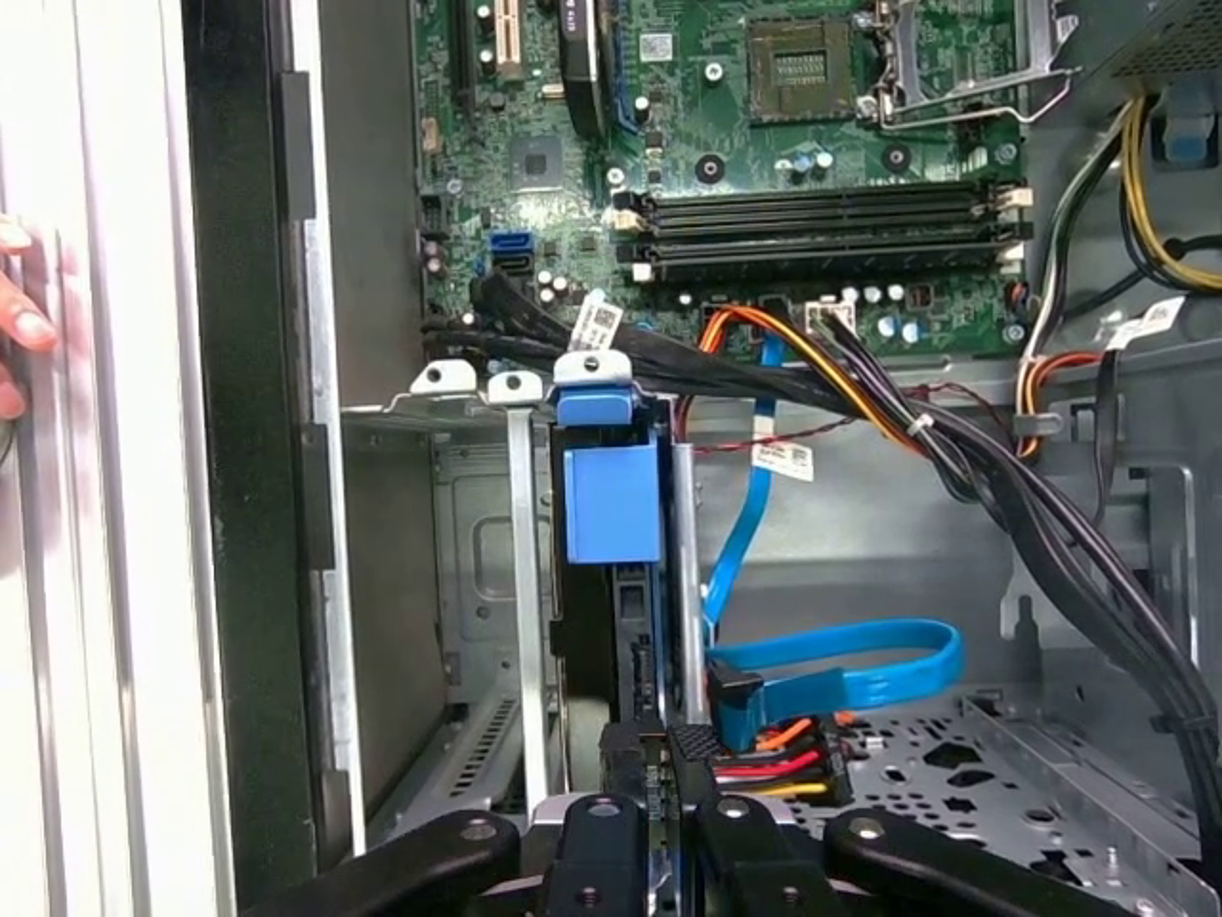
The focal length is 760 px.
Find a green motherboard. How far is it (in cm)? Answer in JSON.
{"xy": [736, 94], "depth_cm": 30.9}
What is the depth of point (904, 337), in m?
0.301
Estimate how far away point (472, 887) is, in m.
0.099
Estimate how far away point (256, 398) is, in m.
0.159
